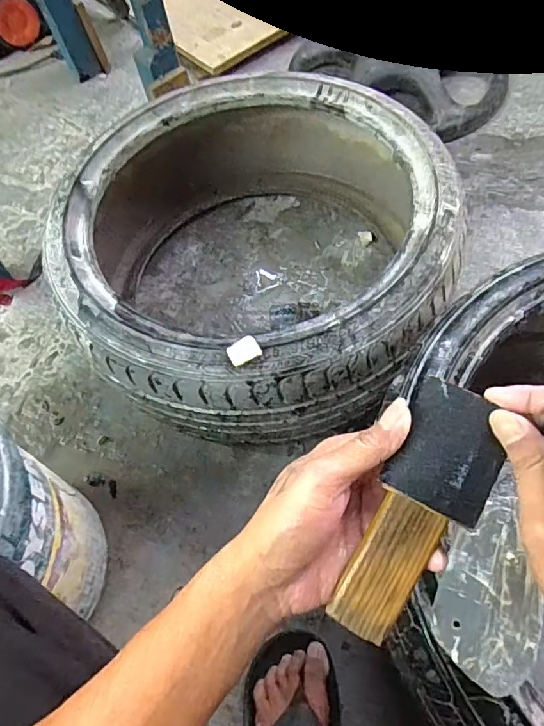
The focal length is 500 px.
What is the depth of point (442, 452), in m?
0.284
